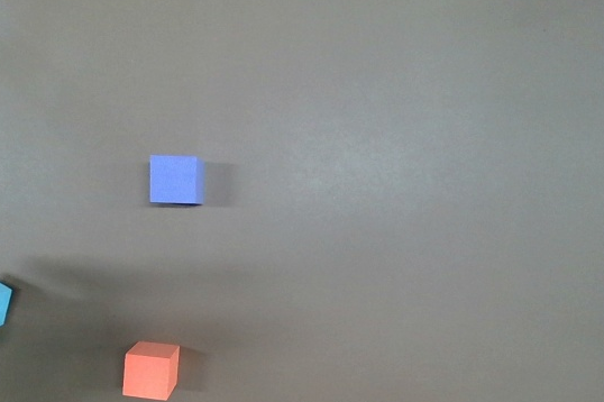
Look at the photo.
What's the depth to the orange block?
A: 2.280 m
B: 1.155 m
C: 0.585 m
D: 0.296 m
C
will need to grip the orange block, how wide is it
A: 0.139 m
B: 0.035 m
C: 0.069 m
D: 0.277 m
C
